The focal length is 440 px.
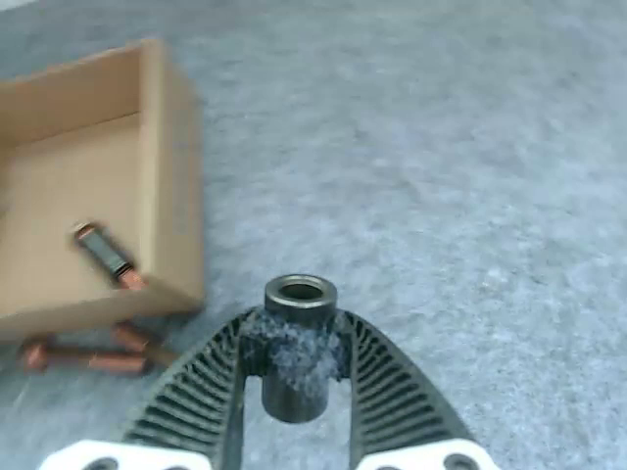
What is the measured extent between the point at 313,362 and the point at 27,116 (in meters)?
0.299

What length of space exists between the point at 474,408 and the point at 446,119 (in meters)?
0.152

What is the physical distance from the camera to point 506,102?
0.246m

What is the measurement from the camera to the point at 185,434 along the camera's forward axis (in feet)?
0.262

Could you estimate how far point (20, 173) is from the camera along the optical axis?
0.315m

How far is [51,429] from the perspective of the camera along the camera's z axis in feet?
0.780

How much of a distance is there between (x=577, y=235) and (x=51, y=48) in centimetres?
40.9

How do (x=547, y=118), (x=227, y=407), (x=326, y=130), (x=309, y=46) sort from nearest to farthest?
(x=227, y=407), (x=547, y=118), (x=326, y=130), (x=309, y=46)

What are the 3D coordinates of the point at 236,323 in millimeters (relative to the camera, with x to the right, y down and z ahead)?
(-23, 23, 114)

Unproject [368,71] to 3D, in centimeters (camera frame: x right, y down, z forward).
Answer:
(2.8, -10.2, 27.7)

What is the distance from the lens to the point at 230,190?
0.882ft

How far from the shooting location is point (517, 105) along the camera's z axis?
9.58 inches

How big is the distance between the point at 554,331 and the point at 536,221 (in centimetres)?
5.3

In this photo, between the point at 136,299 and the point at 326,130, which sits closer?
the point at 136,299

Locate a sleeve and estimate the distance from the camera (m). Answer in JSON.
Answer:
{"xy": [301, 313], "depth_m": 0.105}

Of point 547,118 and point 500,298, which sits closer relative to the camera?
point 500,298

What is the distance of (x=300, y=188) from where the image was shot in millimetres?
257

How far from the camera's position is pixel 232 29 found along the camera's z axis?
0.321 m
